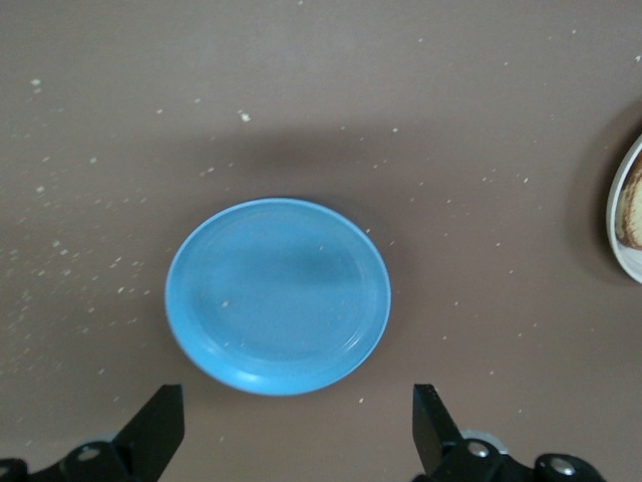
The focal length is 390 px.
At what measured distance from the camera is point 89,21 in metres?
0.278

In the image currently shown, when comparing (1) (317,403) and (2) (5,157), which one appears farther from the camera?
(1) (317,403)

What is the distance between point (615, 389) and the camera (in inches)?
17.71

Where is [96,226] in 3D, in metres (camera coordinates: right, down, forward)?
(-0.196, -0.016, 0.332)

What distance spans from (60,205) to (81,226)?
0.023m

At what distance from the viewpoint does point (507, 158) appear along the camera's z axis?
1.116 feet

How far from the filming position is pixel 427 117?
322mm

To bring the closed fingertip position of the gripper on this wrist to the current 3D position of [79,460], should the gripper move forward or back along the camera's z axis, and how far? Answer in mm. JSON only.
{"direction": "back", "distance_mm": 64}

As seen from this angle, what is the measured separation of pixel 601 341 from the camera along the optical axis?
42.3cm

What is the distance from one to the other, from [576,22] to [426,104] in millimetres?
131

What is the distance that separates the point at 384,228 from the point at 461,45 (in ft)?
0.525

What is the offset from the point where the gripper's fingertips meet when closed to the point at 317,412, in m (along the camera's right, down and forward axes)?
(0.003, 0.121, 0.262)

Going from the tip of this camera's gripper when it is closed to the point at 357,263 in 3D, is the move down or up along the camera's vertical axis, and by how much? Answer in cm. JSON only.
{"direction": "up", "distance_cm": 4.6}

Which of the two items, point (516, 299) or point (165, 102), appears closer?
point (165, 102)

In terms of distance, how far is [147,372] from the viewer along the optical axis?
389 mm

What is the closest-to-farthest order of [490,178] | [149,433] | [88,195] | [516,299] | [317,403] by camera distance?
[149,433] → [88,195] → [490,178] → [516,299] → [317,403]

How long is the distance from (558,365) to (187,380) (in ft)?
1.323

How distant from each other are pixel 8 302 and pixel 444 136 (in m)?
0.416

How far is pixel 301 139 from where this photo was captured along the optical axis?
1.049 ft

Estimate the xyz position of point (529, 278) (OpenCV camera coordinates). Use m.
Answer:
(0.205, 0.033, 0.387)

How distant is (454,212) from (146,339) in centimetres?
31.7

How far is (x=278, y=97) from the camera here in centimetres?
30.7

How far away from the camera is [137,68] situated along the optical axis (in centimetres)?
29.1

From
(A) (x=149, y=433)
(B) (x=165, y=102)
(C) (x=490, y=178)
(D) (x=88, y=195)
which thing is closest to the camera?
(A) (x=149, y=433)

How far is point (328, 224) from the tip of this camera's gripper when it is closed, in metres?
0.184

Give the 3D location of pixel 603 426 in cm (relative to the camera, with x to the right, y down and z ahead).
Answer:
(34.0, 22.0, 47.0)
